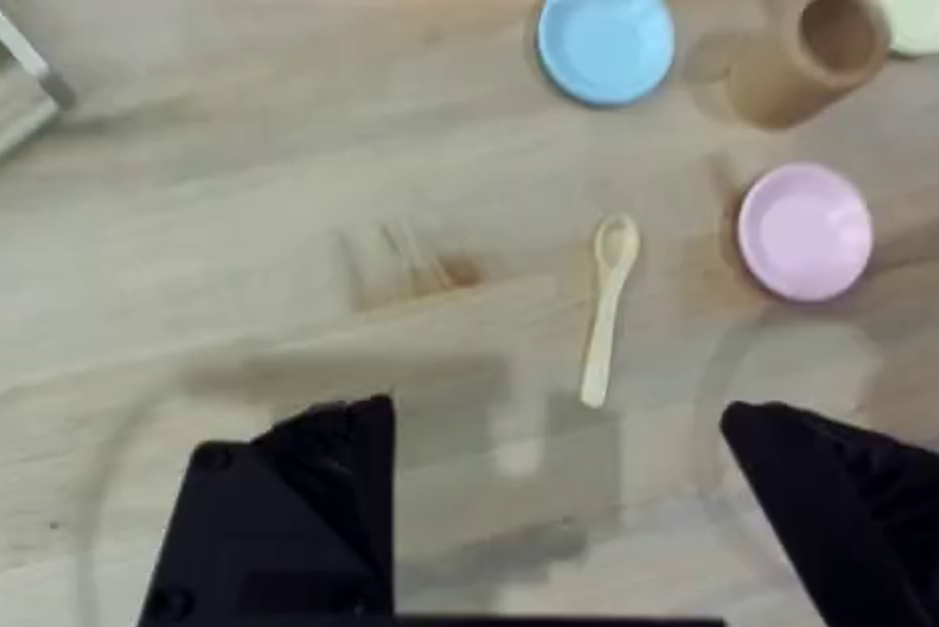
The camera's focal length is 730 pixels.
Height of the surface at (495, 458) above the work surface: 0.0 centimetres
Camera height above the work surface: 39.5 centimetres
